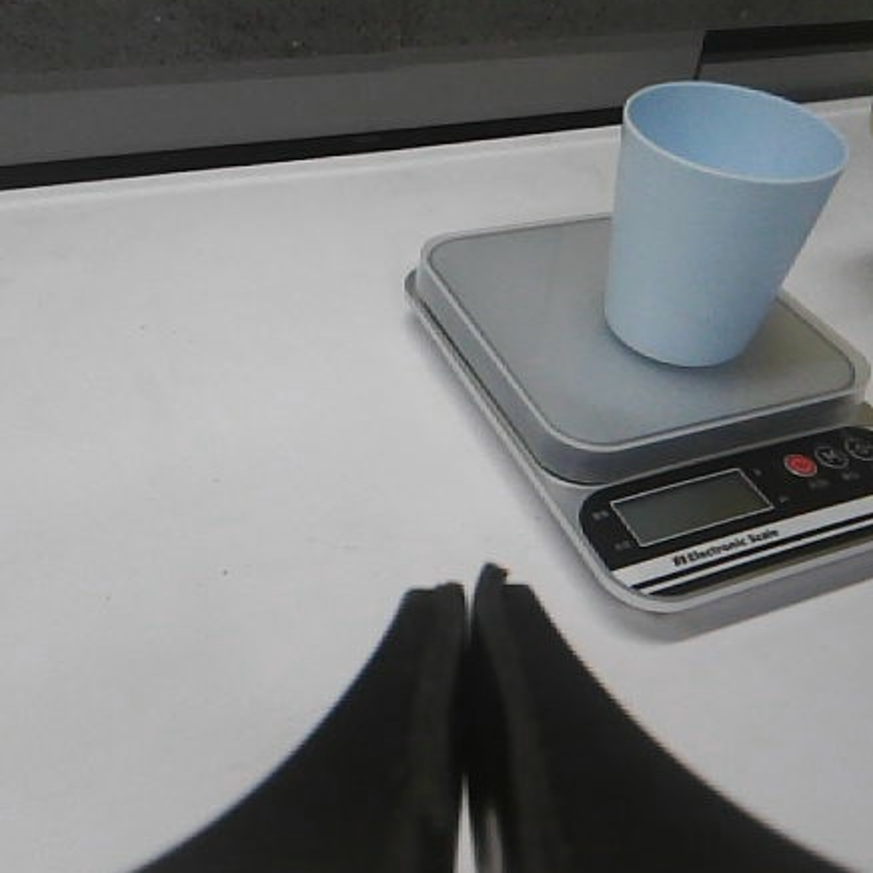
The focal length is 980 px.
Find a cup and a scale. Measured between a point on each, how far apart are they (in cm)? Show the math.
Cup: at (737, 227), depth ~ 31.8 cm
Scale: at (697, 483), depth ~ 34.6 cm
Offset across the image ~ 8.5 cm
Depth offset = 34.6 - 31.8 = 2.8 cm
Total distance = sqrt(offset across the image**2 + depth offset**2) = sqrt(8.5**2 + 2.8**2) = 8.9 cm
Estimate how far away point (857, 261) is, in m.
0.521
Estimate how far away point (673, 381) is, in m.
0.364
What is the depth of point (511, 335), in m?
0.378
